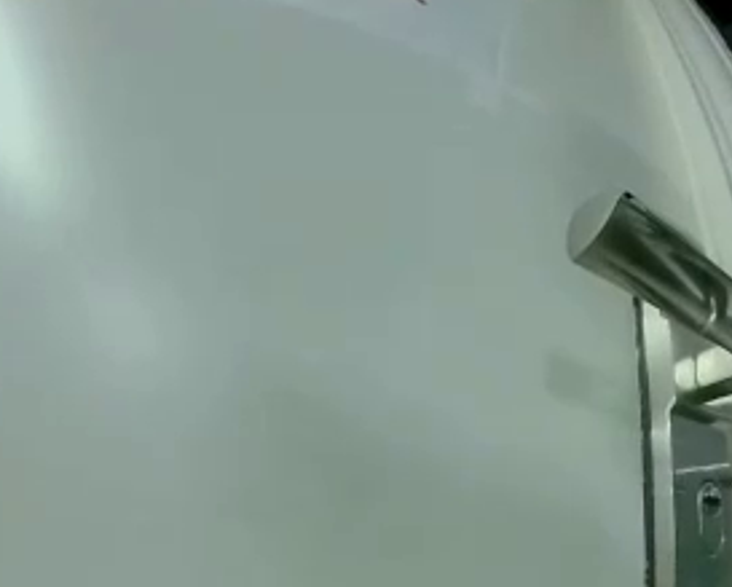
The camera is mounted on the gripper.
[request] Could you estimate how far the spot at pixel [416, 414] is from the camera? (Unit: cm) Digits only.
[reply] 13.5
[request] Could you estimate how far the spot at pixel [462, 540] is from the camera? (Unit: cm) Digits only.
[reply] 11.4
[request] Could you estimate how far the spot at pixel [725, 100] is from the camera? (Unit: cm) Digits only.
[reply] 32.9
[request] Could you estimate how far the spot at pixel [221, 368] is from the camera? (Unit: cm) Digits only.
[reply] 13.2
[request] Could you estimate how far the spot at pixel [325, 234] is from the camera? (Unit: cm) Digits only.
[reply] 16.5
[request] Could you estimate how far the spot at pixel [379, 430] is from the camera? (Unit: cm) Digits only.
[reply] 13.0
